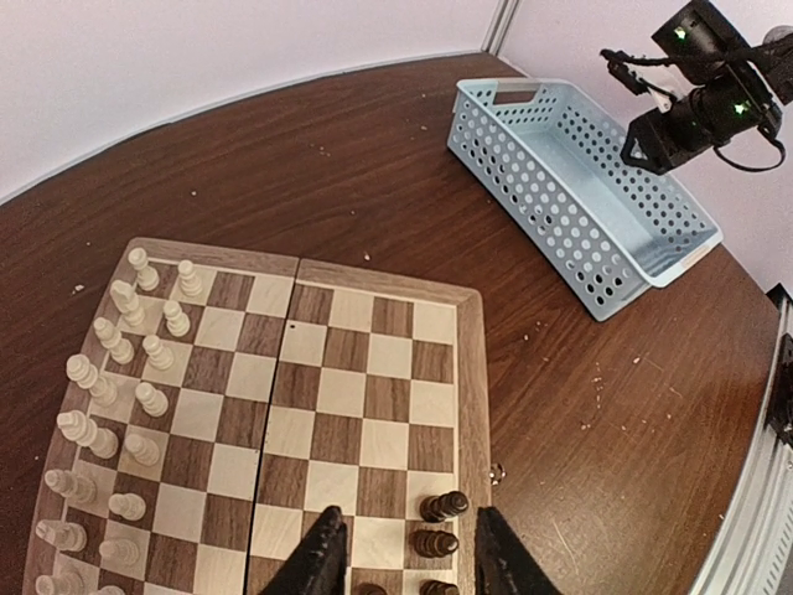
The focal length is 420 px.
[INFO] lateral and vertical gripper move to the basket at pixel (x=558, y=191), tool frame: 13.2 centimetres right, 4.0 centimetres up
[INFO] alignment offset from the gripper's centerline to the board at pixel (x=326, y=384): 5.4 centimetres left, 6.3 centimetres down
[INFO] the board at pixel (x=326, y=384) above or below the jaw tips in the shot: above
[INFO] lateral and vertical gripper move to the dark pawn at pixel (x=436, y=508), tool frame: 1.4 centimetres right, 9.8 centimetres down
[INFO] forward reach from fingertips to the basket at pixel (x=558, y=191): 30.2 centimetres
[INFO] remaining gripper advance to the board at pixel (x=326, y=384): 15.2 centimetres
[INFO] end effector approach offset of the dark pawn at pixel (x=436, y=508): 8.4 centimetres
